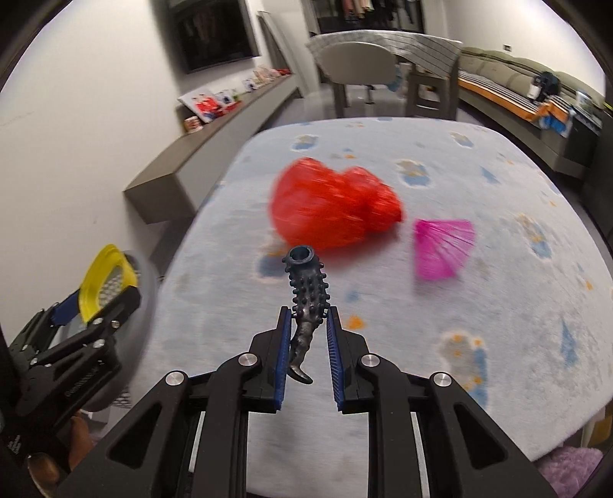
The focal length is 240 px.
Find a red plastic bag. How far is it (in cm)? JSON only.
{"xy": [322, 208], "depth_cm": 23.0}
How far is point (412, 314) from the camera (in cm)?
19.3
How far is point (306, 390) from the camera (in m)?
0.168
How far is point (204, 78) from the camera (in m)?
1.130
